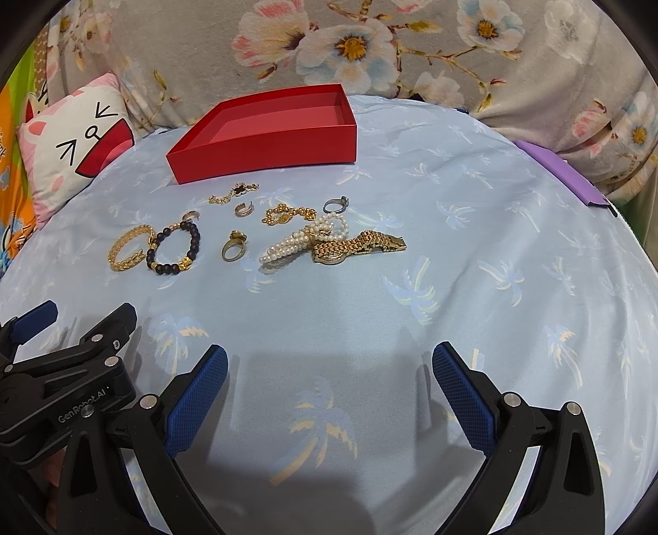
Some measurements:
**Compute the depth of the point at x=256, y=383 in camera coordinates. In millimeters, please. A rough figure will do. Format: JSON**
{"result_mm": 122}

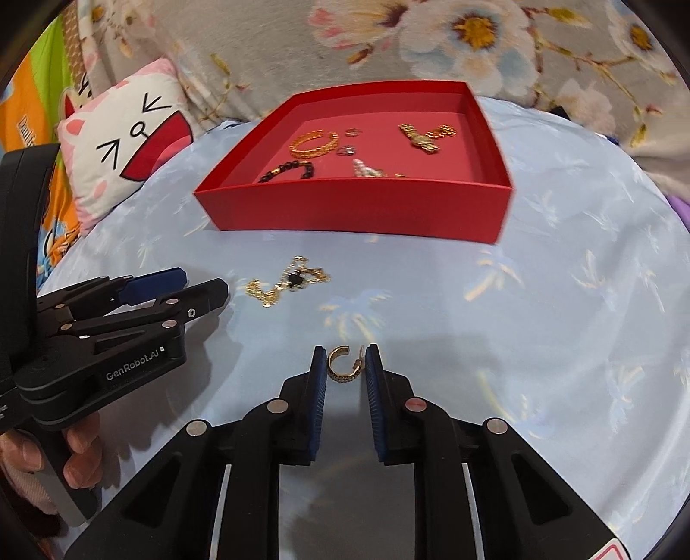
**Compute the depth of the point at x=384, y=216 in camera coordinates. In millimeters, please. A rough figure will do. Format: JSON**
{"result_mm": 171}

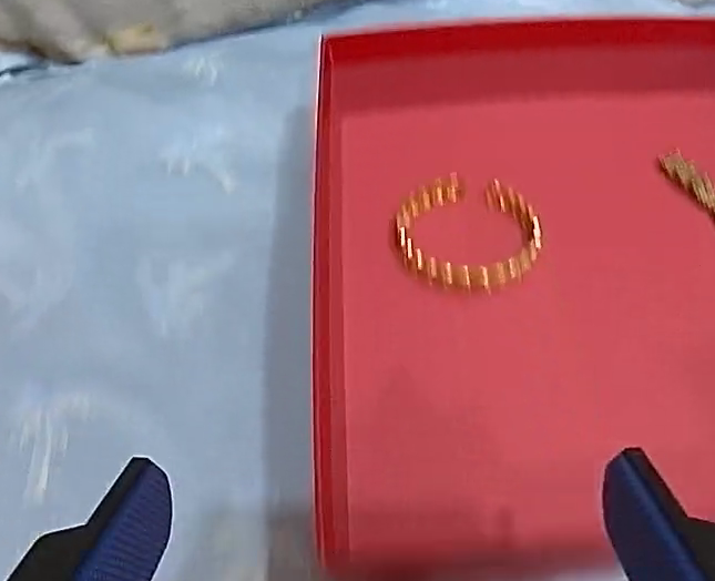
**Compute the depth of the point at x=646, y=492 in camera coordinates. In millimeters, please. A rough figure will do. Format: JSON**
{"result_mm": 95}

